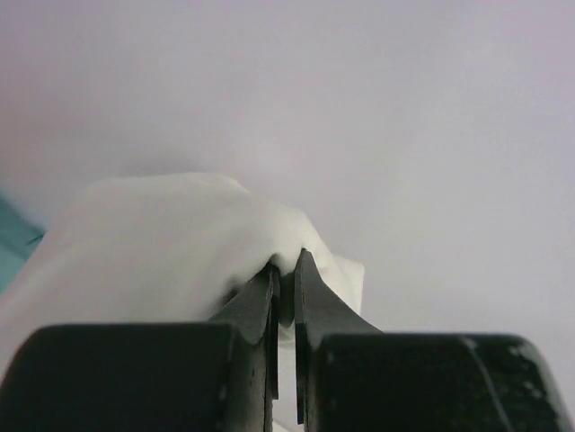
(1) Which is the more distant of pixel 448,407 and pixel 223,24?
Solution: Pixel 223,24
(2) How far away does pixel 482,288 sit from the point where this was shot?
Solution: About 13.9 in
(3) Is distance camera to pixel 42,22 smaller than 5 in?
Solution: No
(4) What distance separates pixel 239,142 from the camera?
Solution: About 11.9 in
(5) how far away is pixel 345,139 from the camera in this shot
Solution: About 11.1 in
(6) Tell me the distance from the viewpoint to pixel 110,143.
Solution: About 12.9 in
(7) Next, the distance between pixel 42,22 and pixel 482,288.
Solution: About 17.8 in
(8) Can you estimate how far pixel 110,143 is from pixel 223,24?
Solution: About 6.4 in
